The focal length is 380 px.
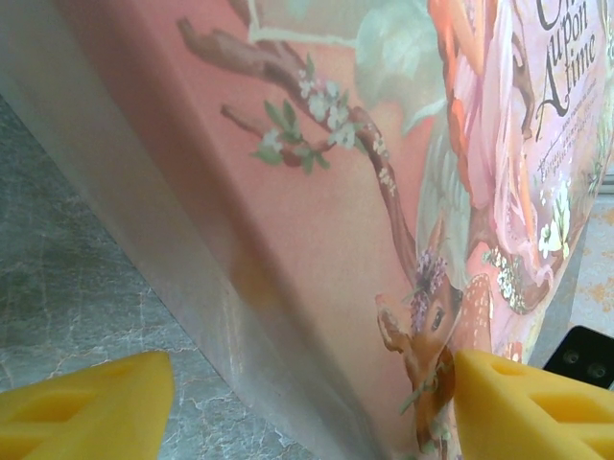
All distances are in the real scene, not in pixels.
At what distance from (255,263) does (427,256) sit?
41mm

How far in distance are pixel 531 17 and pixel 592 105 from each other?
8.0 cm

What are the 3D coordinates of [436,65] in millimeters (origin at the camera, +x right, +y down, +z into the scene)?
(28, -35, 79)

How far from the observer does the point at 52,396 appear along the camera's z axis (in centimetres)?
7.1

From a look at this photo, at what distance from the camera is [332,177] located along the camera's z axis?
0.064 meters

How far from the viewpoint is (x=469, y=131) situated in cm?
9.1

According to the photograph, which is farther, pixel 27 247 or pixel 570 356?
pixel 570 356

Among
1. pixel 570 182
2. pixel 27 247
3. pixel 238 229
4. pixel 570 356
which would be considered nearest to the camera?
pixel 238 229

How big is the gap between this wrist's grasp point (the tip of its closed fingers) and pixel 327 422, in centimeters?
1.7

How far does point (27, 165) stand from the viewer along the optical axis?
0.320 feet

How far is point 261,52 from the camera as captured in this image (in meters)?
0.053

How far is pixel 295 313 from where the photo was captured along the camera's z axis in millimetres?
65

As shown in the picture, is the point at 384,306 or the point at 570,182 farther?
the point at 570,182

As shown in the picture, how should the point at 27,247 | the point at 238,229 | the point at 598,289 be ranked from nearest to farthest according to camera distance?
1. the point at 238,229
2. the point at 27,247
3. the point at 598,289

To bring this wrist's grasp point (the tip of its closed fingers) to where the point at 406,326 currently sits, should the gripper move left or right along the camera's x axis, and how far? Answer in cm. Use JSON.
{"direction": "right", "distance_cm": 2.1}

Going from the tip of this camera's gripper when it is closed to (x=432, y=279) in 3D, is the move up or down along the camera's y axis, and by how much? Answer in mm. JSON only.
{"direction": "up", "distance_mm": 24}

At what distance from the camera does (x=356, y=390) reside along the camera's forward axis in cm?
7.3

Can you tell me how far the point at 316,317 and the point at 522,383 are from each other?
0.144ft

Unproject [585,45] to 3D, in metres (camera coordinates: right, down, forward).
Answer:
(0.111, -0.073, 0.147)

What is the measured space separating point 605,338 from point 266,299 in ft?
0.804

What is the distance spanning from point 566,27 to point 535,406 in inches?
5.14

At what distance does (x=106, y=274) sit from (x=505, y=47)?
5.12 inches

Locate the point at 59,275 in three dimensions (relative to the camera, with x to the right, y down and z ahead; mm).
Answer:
(-68, 13, 105)

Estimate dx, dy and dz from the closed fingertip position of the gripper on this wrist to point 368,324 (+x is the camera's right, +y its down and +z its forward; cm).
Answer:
(1.2, -1.7, -2.1)

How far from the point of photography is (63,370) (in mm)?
108

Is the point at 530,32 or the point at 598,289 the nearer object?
the point at 530,32

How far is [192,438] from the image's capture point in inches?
5.47
